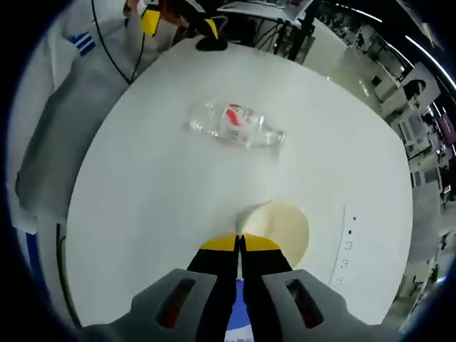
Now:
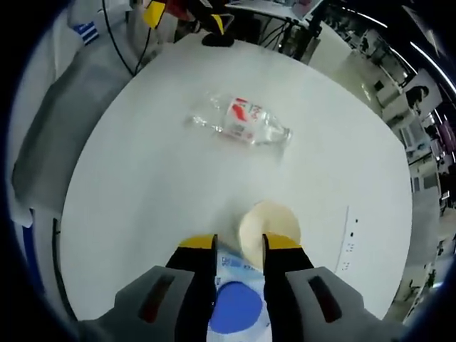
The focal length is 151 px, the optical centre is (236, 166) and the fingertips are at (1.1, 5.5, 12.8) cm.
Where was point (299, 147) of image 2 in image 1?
[296, 147]
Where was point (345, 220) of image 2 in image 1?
[343, 218]
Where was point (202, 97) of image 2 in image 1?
[198, 101]
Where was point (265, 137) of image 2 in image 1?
[260, 139]
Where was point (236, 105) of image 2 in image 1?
[230, 111]
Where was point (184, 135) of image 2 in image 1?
[183, 140]
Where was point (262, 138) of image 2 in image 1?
[257, 141]
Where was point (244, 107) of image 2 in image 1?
[238, 112]
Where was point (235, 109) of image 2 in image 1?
[229, 114]
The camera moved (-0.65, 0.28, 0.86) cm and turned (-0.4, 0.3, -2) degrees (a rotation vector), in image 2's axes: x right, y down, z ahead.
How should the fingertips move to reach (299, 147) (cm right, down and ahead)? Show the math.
In image 1: (296, 147)
Lens distortion: small
Without the rotation = (296, 147) rotated by (0.4, -0.3, 2) degrees = (296, 148)
Parallax in x = 296 - 299 = -3 px, too small to triangulate
Depth ≈ 27.0 cm
Right of the camera ≈ 12.1 cm
Down from the camera ≈ -3.6 cm
Offset = (right, down, depth) - fingertips = (12.1, -3.6, 27.0) - (1.1, 5.5, 12.8) = (11.0, -9.1, 14.2) cm
Would closing now pinch that exact spot? no
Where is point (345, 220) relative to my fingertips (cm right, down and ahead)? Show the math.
In image 1: (343, 218)
Lens distortion: too large to triangulate
Depth ≈ 23.3 cm
Right of the camera ≈ 22.3 cm
Down from the camera ≈ 11.1 cm
Offset = (right, down, depth) - fingertips = (22.3, 11.1, 23.3) - (1.1, 5.5, 12.8) = (21.2, 5.6, 10.5) cm
Would closing now pinch that exact spot? no
